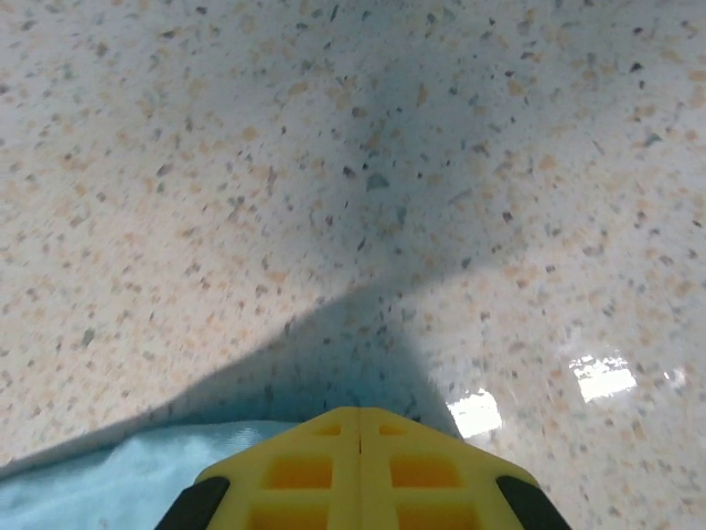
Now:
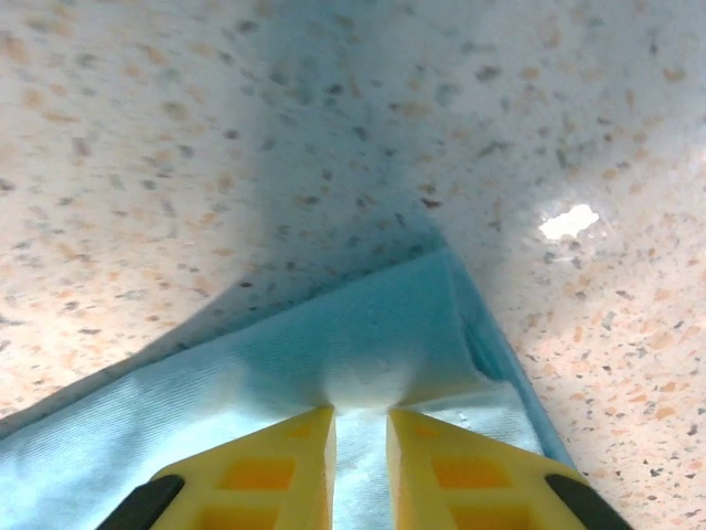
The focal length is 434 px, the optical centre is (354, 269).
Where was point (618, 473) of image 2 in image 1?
out of view
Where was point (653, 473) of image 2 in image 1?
out of view
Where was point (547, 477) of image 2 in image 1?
on the gripper
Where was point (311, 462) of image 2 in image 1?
on the gripper
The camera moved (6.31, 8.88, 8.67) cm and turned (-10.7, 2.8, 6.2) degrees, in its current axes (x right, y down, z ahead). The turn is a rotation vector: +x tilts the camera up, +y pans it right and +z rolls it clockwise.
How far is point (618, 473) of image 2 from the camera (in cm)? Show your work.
Same point in image 1: out of view, so can't triangulate
Estimated depth ~ 11.3 cm
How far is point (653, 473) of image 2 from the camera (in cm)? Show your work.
Same point in image 1: out of view, so can't triangulate
Estimated depth ~ 11.2 cm
